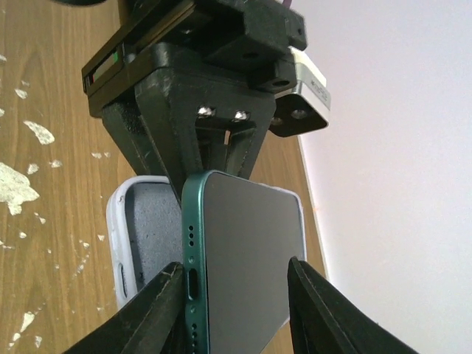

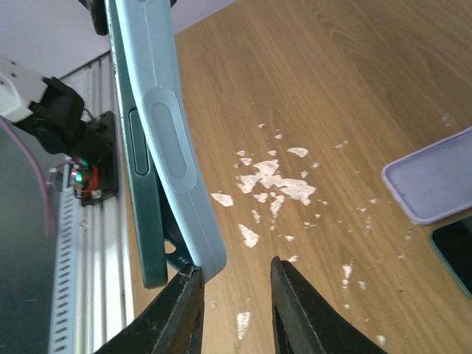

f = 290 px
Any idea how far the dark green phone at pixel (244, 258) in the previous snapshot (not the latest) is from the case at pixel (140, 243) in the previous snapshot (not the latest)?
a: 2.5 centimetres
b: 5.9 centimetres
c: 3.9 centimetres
c
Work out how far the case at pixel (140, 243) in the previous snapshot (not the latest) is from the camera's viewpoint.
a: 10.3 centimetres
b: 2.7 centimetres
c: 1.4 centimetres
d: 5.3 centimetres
a
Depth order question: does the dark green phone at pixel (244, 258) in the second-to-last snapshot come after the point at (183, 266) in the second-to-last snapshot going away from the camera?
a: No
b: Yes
b
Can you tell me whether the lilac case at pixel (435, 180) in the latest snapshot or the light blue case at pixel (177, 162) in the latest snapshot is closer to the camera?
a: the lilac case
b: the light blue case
b
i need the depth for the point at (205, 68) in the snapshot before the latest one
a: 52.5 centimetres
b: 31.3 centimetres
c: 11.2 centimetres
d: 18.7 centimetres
c
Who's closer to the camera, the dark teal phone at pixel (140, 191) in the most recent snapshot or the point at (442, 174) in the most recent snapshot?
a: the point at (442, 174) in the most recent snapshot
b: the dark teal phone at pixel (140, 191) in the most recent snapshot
b
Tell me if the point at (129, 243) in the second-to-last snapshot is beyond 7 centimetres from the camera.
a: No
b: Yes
b
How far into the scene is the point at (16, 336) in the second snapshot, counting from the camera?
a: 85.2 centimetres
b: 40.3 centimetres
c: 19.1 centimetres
b
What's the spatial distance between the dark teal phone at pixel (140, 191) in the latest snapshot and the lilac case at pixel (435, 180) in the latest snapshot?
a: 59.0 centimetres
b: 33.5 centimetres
b
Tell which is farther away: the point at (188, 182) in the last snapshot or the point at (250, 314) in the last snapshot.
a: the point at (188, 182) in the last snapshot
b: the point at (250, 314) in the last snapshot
b
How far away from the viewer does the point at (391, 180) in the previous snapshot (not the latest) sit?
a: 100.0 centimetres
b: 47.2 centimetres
b
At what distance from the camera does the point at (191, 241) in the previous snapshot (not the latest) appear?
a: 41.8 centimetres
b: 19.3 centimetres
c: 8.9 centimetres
c
